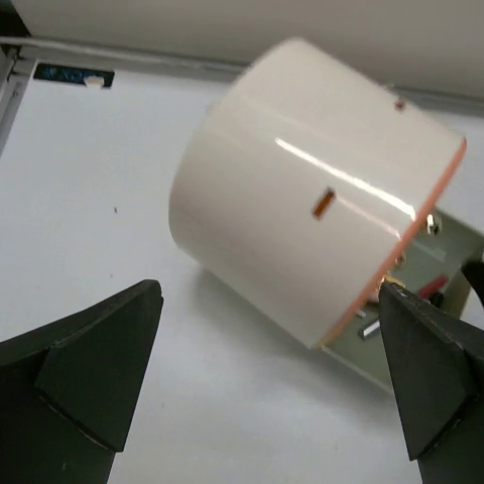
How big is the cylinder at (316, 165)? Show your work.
Real size ≈ 20.7 cm
Edges: (228, 286), (377, 85)
Size in the image = √((377 − 228)² + (286 − 85)²) = 250 px
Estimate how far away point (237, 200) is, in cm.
28.6
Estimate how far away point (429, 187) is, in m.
0.268
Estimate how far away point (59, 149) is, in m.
0.529
